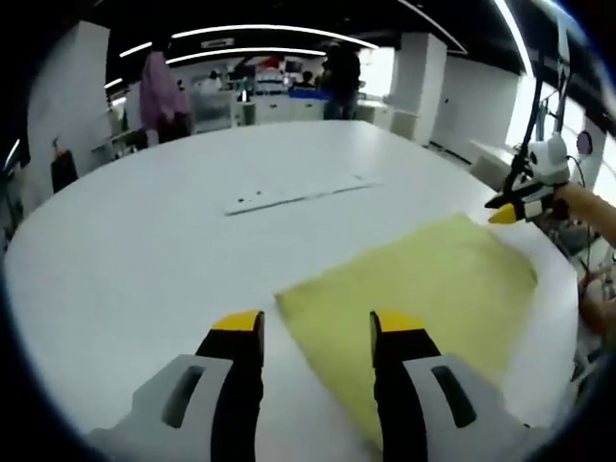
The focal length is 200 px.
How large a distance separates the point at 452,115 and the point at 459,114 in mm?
187

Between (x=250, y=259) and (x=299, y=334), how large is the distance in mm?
104

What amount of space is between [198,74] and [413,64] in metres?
5.061

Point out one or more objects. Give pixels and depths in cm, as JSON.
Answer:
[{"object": "yellow garment", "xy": [423, 298], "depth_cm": 18.8}]

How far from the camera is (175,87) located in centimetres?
93.8

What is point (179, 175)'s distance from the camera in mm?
381

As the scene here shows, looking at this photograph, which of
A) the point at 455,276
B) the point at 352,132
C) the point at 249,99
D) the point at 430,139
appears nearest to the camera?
the point at 455,276

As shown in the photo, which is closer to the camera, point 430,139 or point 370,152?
point 370,152

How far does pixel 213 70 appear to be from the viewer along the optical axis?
11.782ft

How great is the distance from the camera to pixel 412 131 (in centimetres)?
334.9

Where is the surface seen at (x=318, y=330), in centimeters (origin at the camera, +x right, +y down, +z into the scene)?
(0.1, 9.4, 16.6)

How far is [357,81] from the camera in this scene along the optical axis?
1.806 meters

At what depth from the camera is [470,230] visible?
0.291m

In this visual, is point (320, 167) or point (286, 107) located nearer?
point (320, 167)

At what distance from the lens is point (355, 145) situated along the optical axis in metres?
0.577

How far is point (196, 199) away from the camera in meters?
0.310

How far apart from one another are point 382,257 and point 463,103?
4920mm

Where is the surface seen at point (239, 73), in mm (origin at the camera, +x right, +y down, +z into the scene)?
(-2041, -4016, 3976)
